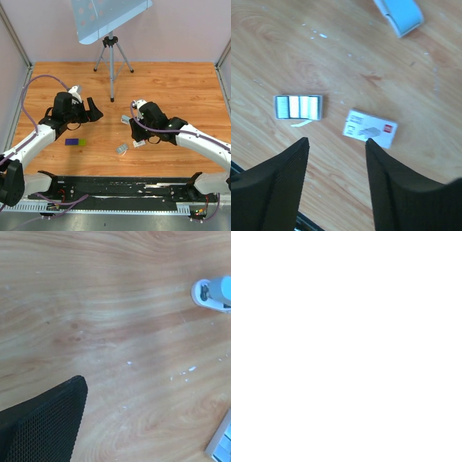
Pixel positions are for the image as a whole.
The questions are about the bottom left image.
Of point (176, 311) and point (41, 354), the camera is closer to point (41, 354).
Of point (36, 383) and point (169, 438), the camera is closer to point (36, 383).
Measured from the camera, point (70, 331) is 257 millimetres away.
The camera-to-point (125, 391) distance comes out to 274 millimetres.
